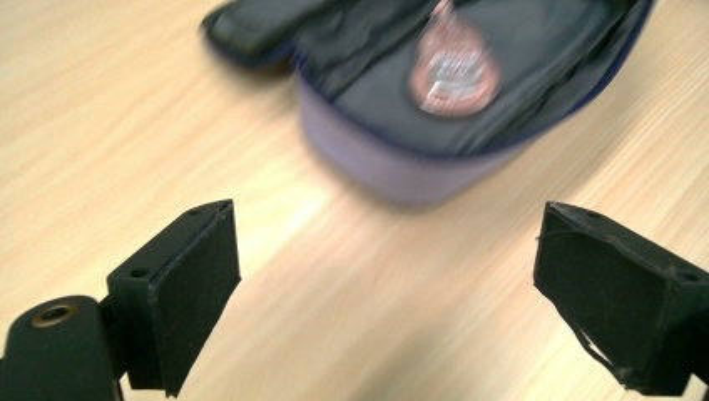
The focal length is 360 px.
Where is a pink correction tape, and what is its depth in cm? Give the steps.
Position in the image: (457, 72)
Edges: (418, 51), (498, 71)
Size in the image = √((498 - 418)² + (71 - 51)²) = 82 px
Physical size ≈ 5.0 cm
Depth = focal length × physical size / size in the image = 360 × 5.0 / 82 = 22.0 cm
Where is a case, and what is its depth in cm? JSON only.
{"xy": [582, 29], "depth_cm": 22.6}
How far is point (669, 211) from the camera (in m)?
0.180
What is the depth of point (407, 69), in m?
0.224
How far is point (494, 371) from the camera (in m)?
0.151
